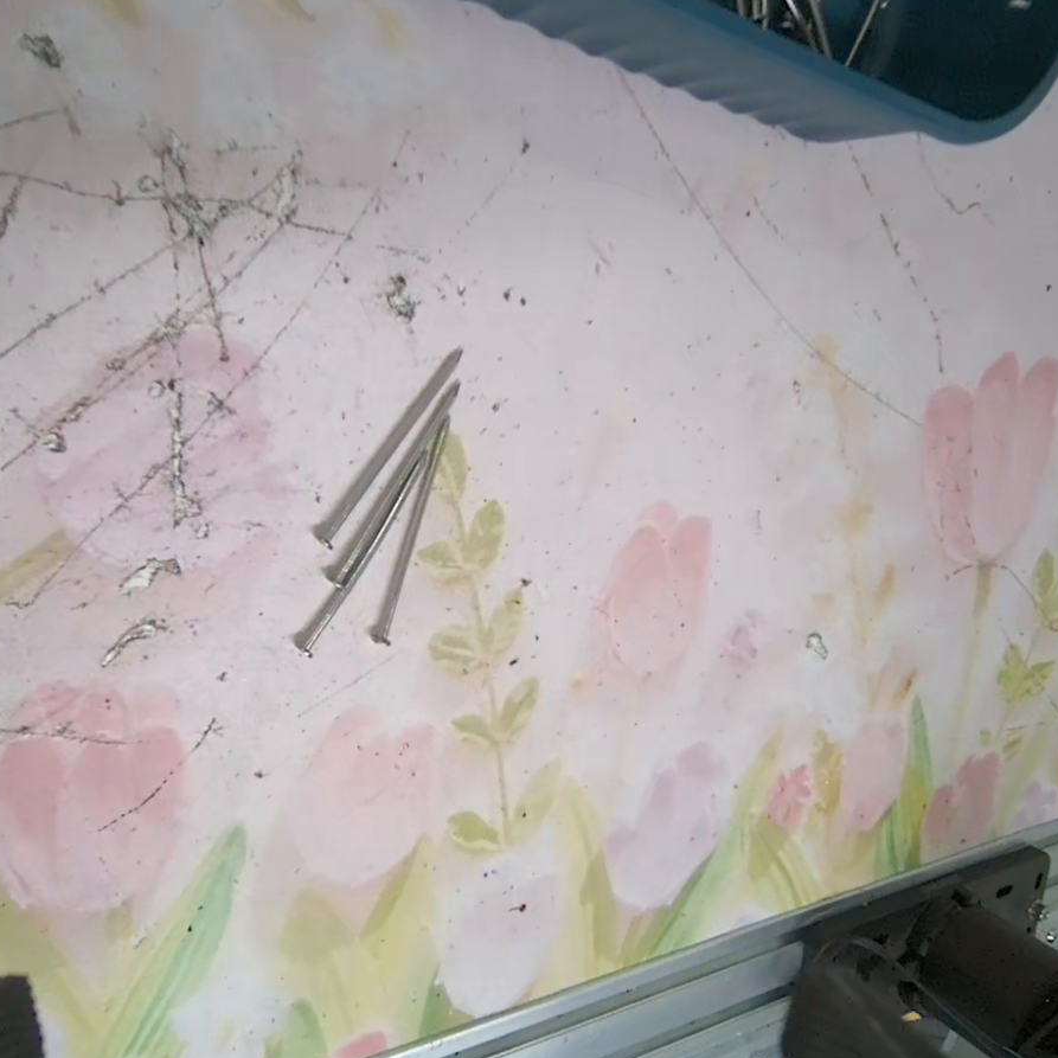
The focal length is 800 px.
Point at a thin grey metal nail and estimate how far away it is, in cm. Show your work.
Location: (351, 495)
Edge pixels: (319, 540), (460, 358)
Size in the image = √((460 - 319)² + (540 - 358)²) = 230 px
Physical size ≈ 7.3 cm
Distance from the camera = focal length × physical size / size in the image = 800 × 7.3 / 230 = 25.4 cm
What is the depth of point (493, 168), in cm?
25.5
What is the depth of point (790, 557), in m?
0.350
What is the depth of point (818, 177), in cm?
31.0
